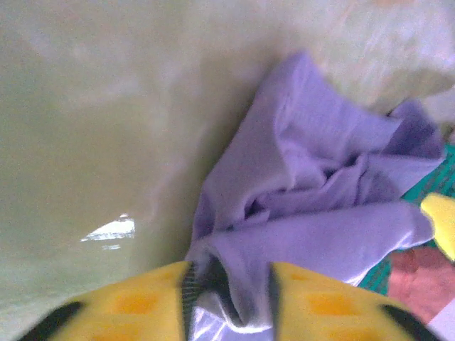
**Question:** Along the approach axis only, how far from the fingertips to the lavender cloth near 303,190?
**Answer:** 4.9 cm

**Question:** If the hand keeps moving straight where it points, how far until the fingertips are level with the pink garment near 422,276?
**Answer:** 17.0 cm

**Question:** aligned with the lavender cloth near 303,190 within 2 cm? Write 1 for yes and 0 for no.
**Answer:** 0

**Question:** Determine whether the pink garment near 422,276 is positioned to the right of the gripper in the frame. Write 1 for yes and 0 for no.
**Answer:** 1

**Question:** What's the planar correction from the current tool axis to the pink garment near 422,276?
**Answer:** right: 23.7 cm / down: 20.9 cm

